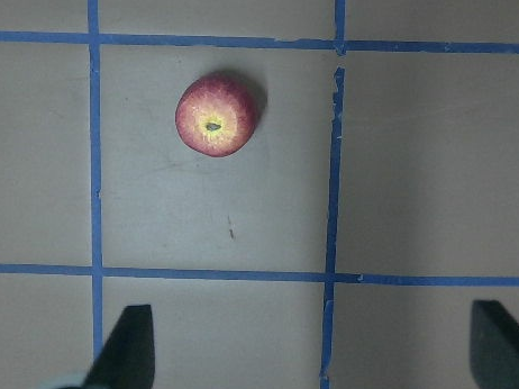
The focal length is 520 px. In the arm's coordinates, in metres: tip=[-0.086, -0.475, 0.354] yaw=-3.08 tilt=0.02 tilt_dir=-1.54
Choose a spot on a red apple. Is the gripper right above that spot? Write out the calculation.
Red apple: at (216, 114)
Where the gripper would land: (283, 150)
Error right in the picture ≈ -0.060 m
Error up in the picture ≈ 0.042 m
Picture right, in the arm's axes = (cos(yaw), sin(yaw)) = (cos(-3.08), sin(-3.08)) = (-0.998, -0.062)
Picture up, in the arm's axes = (-sin(yaw), cos(yaw)) = (0.062, -0.998)
Move = error right × picture right + error up × picture up = -0.060 × (-0.998, -0.062) + 0.042 × (0.062, -0.998) = (0.062, -0.038) m
New position = tip + move = (-0.086, -0.475) + (0.062, -0.038) = (-0.024, -0.513) m
Length of the move = √(0.062² + (-0.038)²) = 0.073 m
Lined up (within 0.02 m)? 0.073 ≥ 0.02, so no
